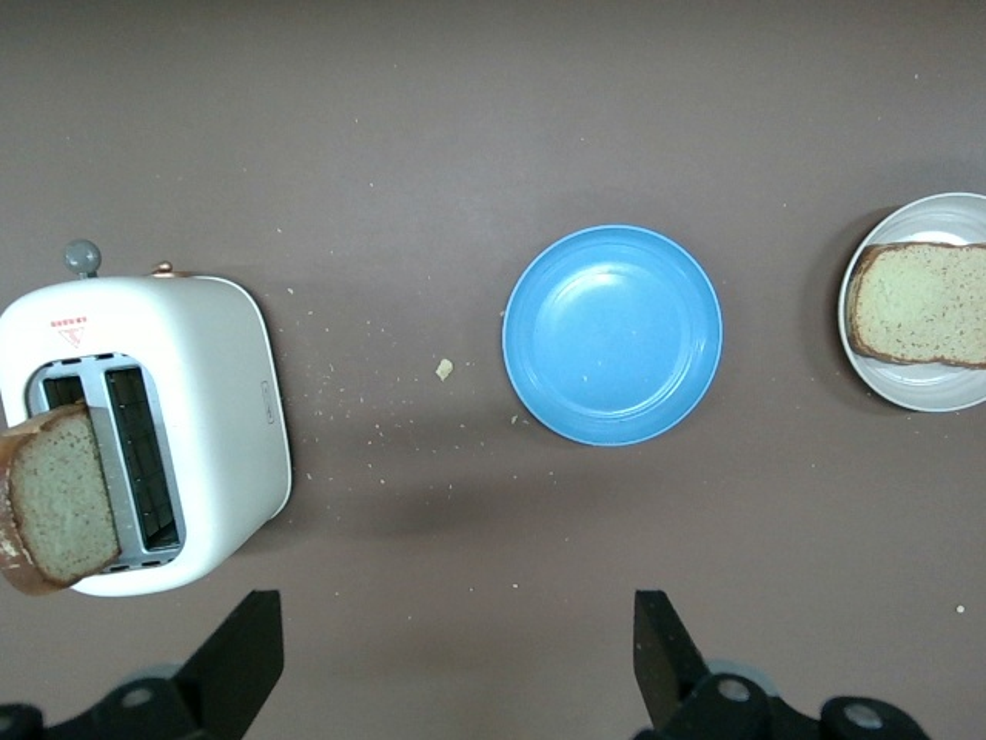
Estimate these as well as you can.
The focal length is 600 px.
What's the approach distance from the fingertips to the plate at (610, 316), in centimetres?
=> Roughly 39.1 cm
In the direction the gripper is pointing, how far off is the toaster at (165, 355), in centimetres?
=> Roughly 23.5 cm
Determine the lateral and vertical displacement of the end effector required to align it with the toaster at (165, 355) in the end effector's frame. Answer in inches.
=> 8.3 in to the left, 2.2 in up
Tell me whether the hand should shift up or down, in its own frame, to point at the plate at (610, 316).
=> Up
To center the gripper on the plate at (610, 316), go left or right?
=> Right
